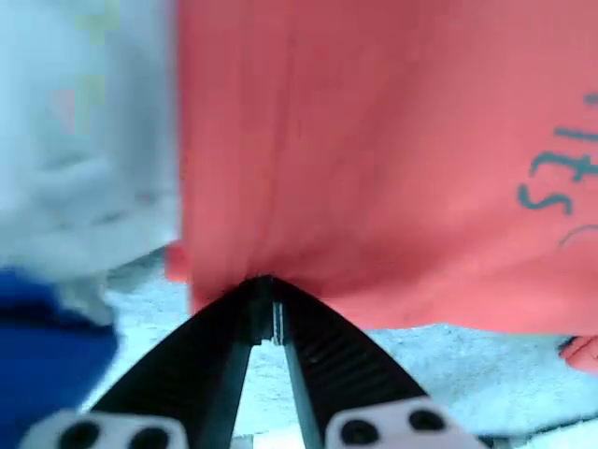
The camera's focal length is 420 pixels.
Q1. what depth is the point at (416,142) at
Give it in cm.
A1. It's roughly 10.2 centimeters from the lens.

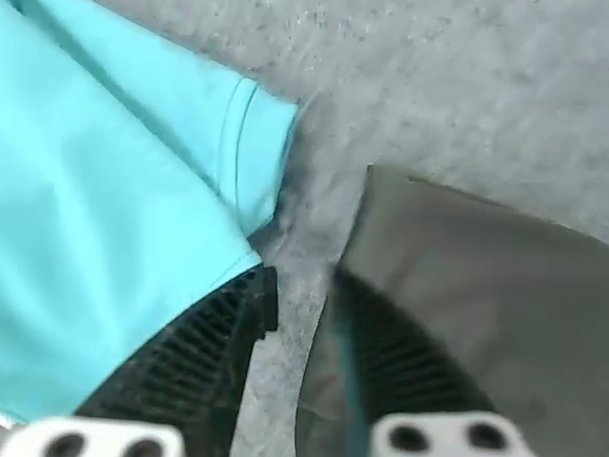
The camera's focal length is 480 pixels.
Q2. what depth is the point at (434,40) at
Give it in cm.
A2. It's roughly 21.5 centimeters from the lens.

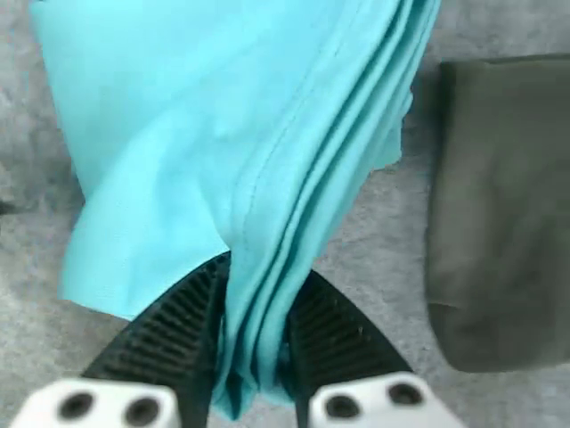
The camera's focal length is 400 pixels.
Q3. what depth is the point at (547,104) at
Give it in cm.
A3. It's roughly 17.5 centimeters from the lens.

